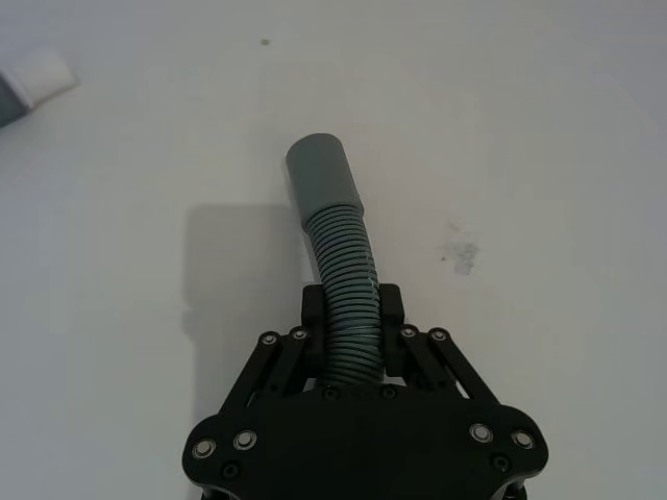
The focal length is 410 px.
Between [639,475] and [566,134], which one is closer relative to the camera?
[639,475]

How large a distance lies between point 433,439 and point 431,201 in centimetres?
11.7

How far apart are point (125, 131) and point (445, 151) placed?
166mm

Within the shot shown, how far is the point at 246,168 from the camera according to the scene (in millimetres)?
204

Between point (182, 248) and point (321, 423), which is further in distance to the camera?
point (182, 248)

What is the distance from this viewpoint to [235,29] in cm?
25.2

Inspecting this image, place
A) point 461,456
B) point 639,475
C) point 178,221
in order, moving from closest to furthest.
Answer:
point 461,456, point 639,475, point 178,221

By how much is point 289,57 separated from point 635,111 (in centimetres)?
20.0

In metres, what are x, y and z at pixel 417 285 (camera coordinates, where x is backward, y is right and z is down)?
(-0.169, 0.034, 0.015)

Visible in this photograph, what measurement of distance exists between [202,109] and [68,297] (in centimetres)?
11.8

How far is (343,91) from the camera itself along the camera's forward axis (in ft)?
0.767

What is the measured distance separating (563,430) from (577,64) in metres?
0.215

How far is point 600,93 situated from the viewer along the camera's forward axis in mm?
235

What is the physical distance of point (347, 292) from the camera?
0.163 meters

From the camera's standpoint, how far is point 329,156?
18.4 centimetres

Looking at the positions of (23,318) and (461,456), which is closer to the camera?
(461,456)

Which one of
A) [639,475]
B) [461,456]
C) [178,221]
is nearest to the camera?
[461,456]

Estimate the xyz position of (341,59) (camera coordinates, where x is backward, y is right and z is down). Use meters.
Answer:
(-0.245, 0.003, -0.115)

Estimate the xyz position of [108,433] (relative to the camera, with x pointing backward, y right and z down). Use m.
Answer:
(-0.142, -0.079, 0.065)

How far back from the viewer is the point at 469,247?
0.588ft

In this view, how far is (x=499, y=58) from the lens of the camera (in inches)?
9.68

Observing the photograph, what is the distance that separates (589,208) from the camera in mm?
190

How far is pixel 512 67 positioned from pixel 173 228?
0.213 meters
